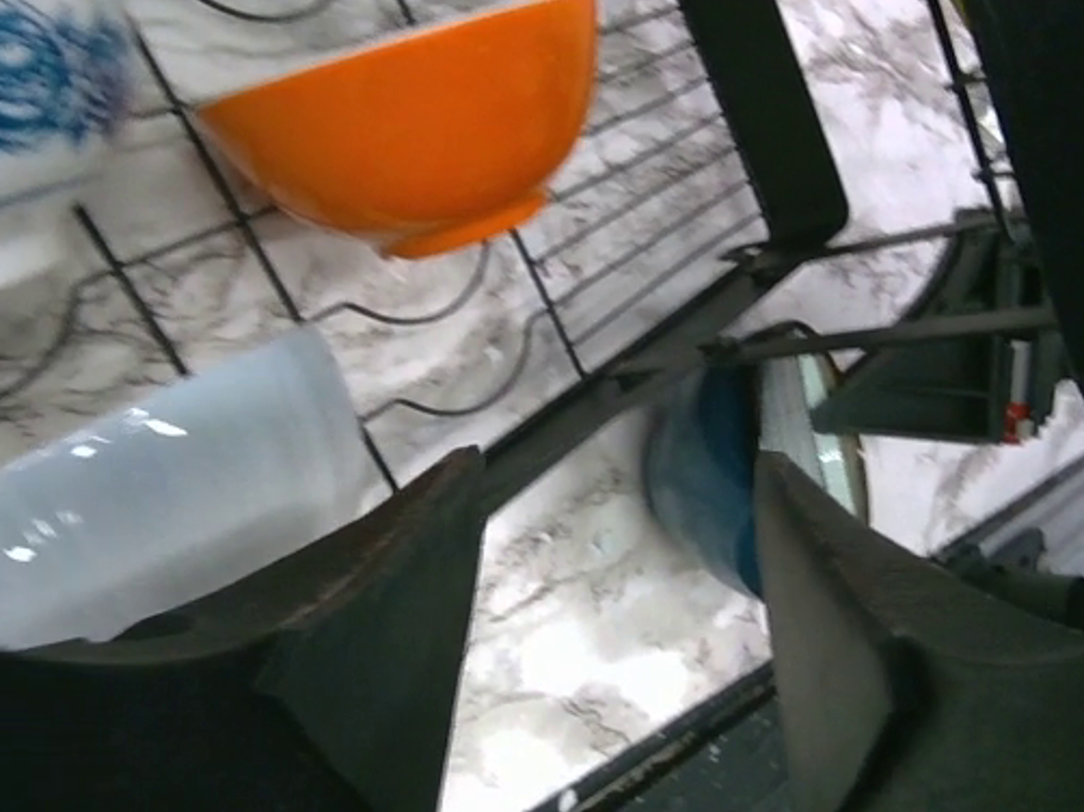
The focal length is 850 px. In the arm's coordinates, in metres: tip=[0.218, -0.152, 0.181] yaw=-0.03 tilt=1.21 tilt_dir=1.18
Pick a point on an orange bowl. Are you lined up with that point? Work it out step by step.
Orange bowl: pixel (422, 143)
Spot straight below the gripper: (263, 491)
Gap right in the image ≈ -0.006 m (measured in the arm's xy plane; from this camera angle, the point appears right of the landing spot)
Gap up in the image ≈ 0.082 m
Image right, in the arm's axes = (cos(yaw), sin(yaw)) = (cos(-0.03), sin(-0.03)) = (1.000, -0.030)
Image up, in the arm's axes = (-sin(yaw), cos(yaw)) = (0.030, 1.000)
Move = gap right × image right + gap up × image up = -0.006 × (1.000, -0.030) + 0.082 × (0.030, 1.000) = (-0.004, 0.082) m
Target = tip + move = (0.218, -0.152) + (-0.004, 0.082) = (0.214, -0.070) m
Length of the move = √((-0.004)² + 0.082²) = 0.082 m
Lined up (within 0.02 m)? 0.082 ≥ 0.02, so no
